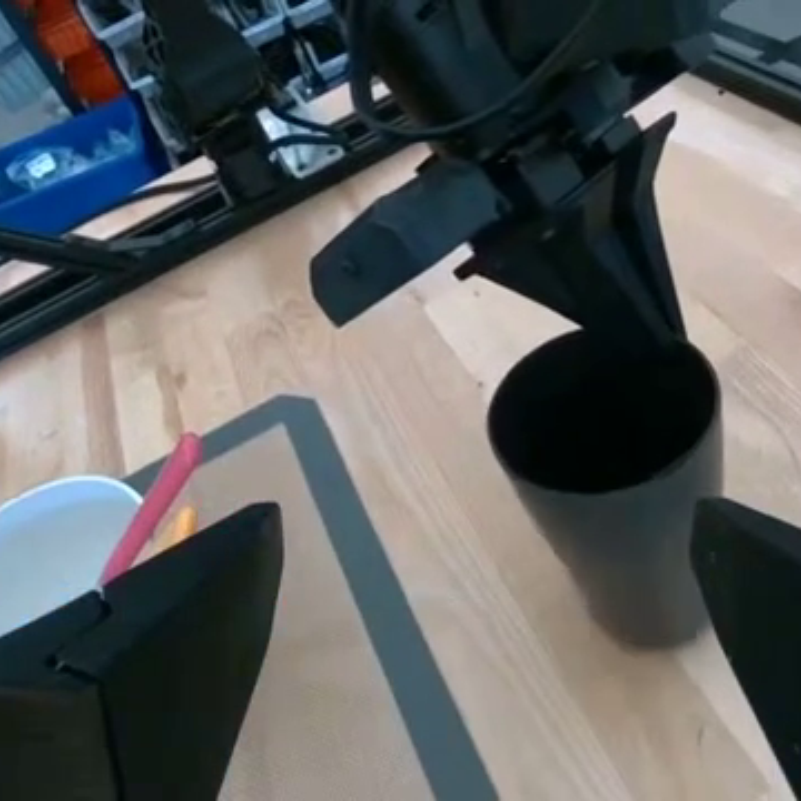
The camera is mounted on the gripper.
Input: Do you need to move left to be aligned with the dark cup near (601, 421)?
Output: No.
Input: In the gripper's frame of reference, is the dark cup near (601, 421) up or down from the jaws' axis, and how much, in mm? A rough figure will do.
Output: 52 down
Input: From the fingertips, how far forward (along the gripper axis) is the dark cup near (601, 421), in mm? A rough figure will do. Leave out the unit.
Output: 173
